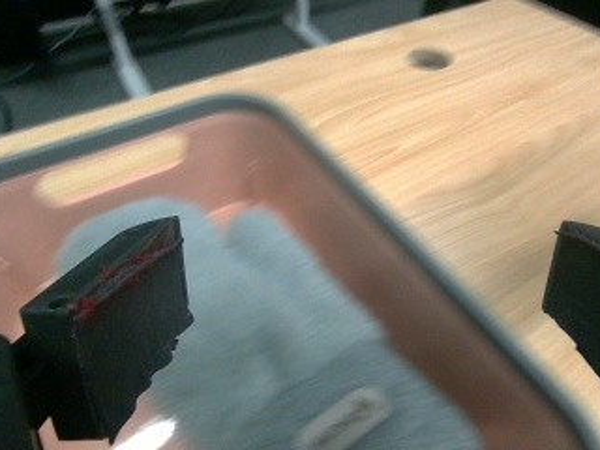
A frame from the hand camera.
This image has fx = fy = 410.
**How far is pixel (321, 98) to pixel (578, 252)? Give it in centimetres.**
Straight line: 36.2 centimetres.

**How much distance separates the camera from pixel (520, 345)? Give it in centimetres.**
Its depth is about 15.0 centimetres.

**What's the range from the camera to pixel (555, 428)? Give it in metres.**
Roughly 0.139 metres from the viewpoint.

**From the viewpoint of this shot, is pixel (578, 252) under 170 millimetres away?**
Yep

